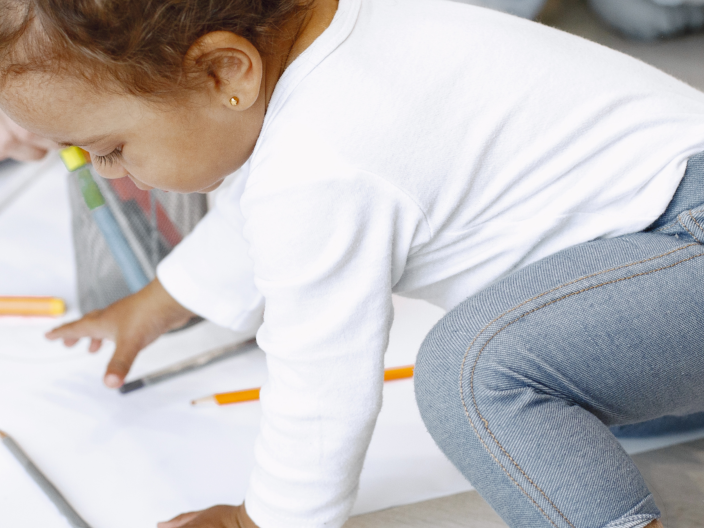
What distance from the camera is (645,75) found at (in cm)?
75

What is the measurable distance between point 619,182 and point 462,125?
0.10 metres

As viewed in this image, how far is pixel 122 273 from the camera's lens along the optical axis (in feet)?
3.08

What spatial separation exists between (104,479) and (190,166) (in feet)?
0.86

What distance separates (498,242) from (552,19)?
762 millimetres

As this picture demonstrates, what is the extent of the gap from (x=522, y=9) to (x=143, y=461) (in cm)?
74

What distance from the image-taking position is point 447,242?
2.38 ft

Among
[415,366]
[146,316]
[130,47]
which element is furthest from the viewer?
[146,316]

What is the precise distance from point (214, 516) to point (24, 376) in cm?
22

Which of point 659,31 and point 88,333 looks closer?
point 88,333

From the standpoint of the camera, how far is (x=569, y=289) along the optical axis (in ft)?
2.32

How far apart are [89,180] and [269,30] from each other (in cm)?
27

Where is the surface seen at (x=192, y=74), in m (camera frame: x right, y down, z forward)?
(-0.08, -0.09, 0.65)

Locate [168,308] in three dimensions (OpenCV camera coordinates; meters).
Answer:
(-0.12, 0.03, 0.90)

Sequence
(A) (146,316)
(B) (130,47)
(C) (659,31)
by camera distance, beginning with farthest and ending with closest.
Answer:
(C) (659,31)
(A) (146,316)
(B) (130,47)

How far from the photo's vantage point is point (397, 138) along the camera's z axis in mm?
670

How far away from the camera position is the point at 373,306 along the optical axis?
68cm

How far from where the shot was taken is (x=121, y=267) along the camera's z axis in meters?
0.92

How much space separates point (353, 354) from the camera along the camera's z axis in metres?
0.68

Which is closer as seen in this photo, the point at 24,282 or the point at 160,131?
the point at 160,131

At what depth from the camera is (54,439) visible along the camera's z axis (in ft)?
2.90

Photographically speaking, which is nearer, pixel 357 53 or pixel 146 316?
pixel 357 53

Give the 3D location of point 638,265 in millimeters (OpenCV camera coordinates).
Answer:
(154, 1, 716)
